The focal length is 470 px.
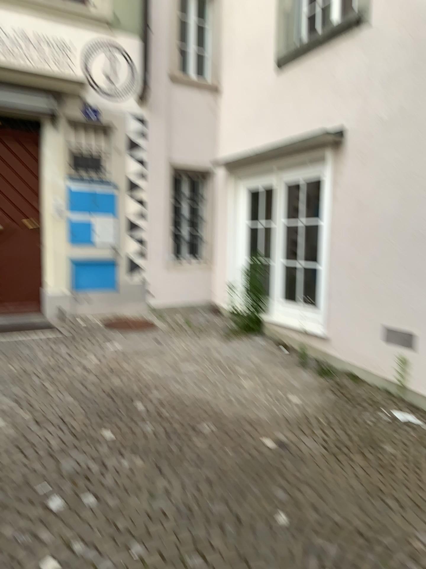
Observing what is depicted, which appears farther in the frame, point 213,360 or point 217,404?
point 213,360

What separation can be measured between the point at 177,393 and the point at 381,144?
278 centimetres

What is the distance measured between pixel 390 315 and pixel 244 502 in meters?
2.31

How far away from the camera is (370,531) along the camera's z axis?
93.3 inches

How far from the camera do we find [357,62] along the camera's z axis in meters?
4.45

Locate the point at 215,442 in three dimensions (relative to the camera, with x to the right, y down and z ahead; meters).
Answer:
(0.01, 1.05, 3.13)

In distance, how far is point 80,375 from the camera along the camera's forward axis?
4098 millimetres

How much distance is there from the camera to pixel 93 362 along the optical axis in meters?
4.45

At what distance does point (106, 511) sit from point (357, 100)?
3.99m

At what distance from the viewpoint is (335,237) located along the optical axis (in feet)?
15.4

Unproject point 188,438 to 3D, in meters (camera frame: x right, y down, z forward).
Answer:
(-0.17, 1.03, 3.17)

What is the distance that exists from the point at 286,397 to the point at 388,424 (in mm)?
807

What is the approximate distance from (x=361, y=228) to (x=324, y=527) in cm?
281

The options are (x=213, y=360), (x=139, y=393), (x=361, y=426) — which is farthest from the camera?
(x=213, y=360)

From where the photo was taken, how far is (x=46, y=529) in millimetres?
2256

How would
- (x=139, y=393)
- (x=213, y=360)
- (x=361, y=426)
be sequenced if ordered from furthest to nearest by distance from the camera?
(x=213, y=360) > (x=139, y=393) > (x=361, y=426)

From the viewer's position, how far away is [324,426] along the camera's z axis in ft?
11.4

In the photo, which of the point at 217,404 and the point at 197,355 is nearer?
the point at 217,404

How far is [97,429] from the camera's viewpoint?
320 centimetres

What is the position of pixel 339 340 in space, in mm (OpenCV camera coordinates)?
(1251, 570, 4734)

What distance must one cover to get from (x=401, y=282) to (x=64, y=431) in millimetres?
2901

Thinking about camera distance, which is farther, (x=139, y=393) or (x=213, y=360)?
(x=213, y=360)

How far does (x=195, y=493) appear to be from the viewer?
8.46 feet
